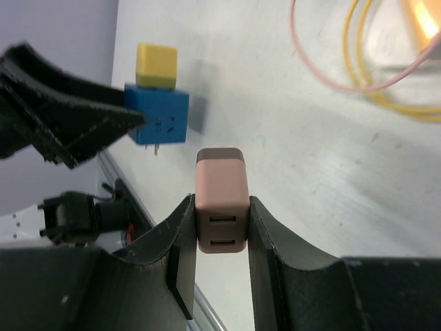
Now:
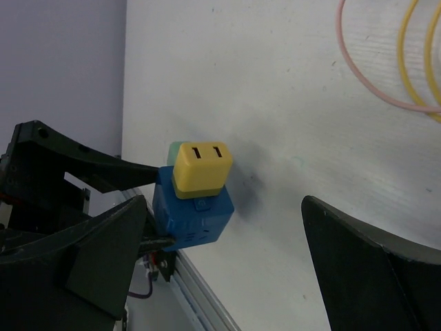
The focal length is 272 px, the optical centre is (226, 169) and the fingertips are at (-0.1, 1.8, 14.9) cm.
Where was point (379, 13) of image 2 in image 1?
[329, 12]
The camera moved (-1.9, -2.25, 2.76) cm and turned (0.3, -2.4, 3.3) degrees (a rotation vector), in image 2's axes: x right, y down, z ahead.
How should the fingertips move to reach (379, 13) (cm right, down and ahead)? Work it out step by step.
In image 1: (329, 12)
Lens distortion: small
With the camera's turn undone = (329, 12) rotated by (-0.3, 2.4, -3.3) degrees = (333, 5)
Parallax in x = 333 - 379 = -46 px
Pixels from centre = 333 - 226 = 107 px
Depth = (focal length * move right - pixels from centre * move ahead) / parallax = (272 * (-1.9) - 107 * 2.76) / (-46) = (-516.8 - 295.32) / (-46) = -812.12 / (-46) = 17.7 cm
Right of the camera: about 10.1 cm
Down from the camera: about -10.3 cm
From the fingertips = (right, down, depth) - fingertips = (10.1, -10.3, 17.7) - (-0.1, 1.8, 14.9) = (10.2, -12.1, 2.8) cm
Would the fingertips close on that exact spot? no
